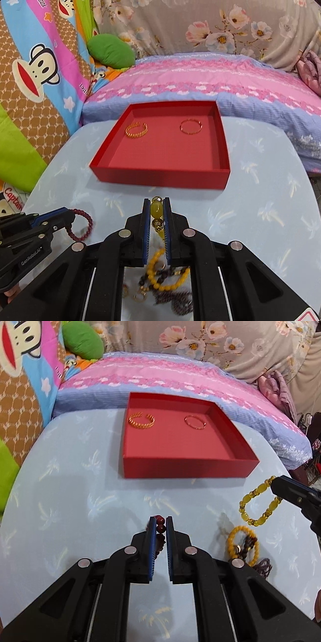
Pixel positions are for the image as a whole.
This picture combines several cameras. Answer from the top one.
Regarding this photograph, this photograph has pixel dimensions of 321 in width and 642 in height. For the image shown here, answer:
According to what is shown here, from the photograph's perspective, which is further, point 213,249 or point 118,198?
point 118,198

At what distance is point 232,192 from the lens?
0.232m

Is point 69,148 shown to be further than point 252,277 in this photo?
Yes

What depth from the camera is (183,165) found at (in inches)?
11.40

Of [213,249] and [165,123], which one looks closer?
[213,249]

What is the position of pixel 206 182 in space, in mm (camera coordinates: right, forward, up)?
(71, 229, -34)

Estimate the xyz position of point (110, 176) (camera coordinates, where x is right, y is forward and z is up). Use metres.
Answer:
(-0.091, 0.268, -0.029)

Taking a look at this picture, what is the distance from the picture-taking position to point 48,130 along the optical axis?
0.372m

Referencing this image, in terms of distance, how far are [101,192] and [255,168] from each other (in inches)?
11.88

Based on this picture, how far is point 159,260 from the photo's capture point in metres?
0.176

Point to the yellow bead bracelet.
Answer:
(156, 210)

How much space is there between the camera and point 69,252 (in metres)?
0.056

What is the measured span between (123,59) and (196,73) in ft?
1.617

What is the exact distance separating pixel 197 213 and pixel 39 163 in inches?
17.32

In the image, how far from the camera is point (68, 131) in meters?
0.457

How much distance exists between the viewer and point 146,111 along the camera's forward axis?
0.426m

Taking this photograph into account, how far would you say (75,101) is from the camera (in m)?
0.485

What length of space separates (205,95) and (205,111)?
0.250 ft
